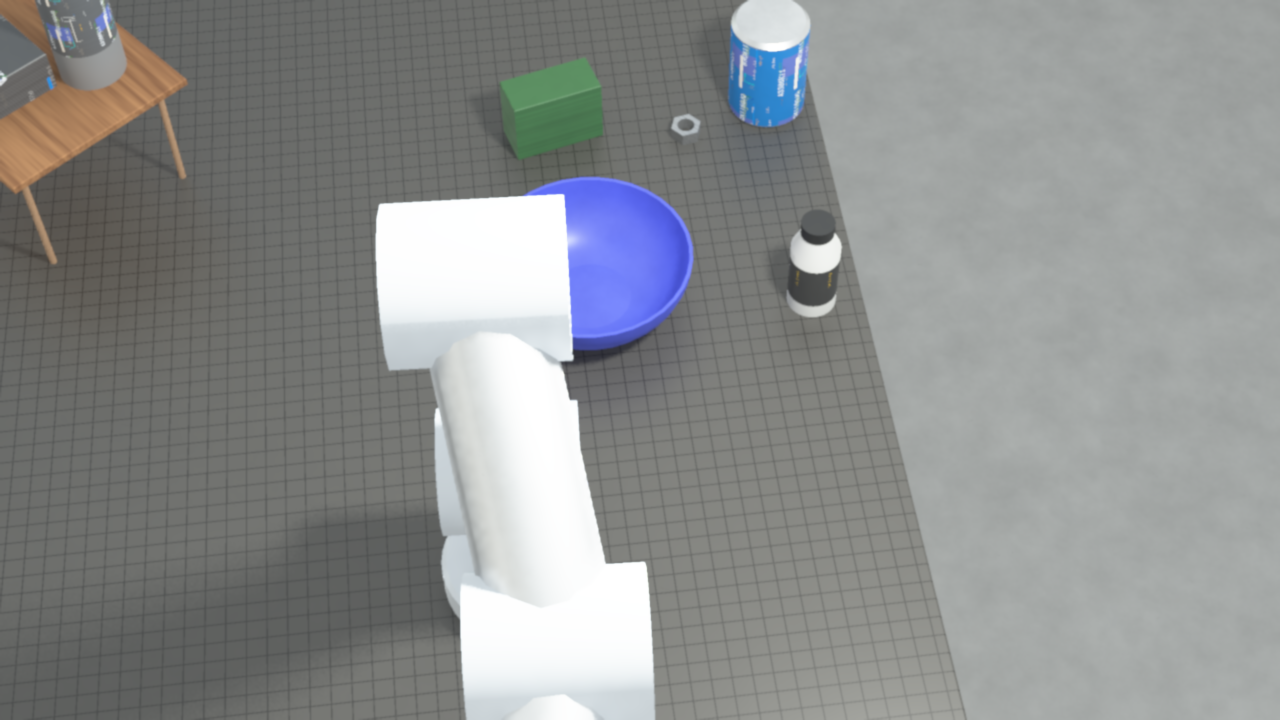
[request] Determine whether the box seen at (551, 108) is located at a distance greater than 0.7 m from the camera. Yes or no?
[reply] Yes
[request] Determine whether the surface at (1221, 414) is located at a distance greater than 1.3 m from the camera. Yes or no?
[reply] Yes
[request] Determine whether the can seen at (768, 61) is located at a distance greater than 0.86 m from the camera. Yes or no?
[reply] Yes
[request] Determine whether the surface at (589, 322) is located at a distance greater than 0.8 m from the camera. Yes or no?
[reply] Yes
[request] Determine whether the bottle seen at (814, 265) is located at a distance greater than 0.9 m from the camera. Yes or no?
[reply] Yes
[request] Determine whether the nut seen at (687, 124) is located at a distance greater than 1 m from the camera. Yes or no?
[reply] Yes
[request] I'm trying to tell which is farther from the camera, the surface at (477, 559) or the surface at (897, 39).
[reply] The surface at (897, 39)
